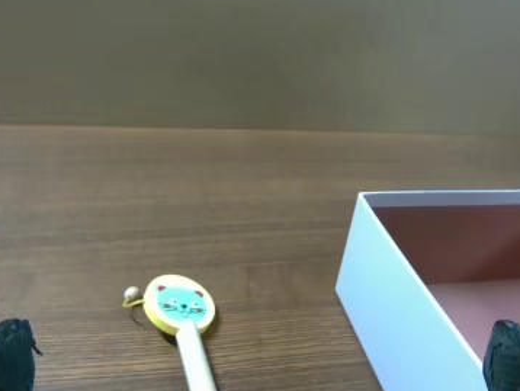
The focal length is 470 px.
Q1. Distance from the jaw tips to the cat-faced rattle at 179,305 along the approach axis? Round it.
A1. Counting only the direction the gripper points, the cat-faced rattle at 179,305 is ahead of the jaw tips by 17 centimetres.

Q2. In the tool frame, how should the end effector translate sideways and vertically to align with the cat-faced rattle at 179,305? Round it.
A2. In the gripper's own frame, pointing the fingers straight at the cat-faced rattle at 179,305 calls for a shift of 6 centimetres to the left and 14 centimetres down.

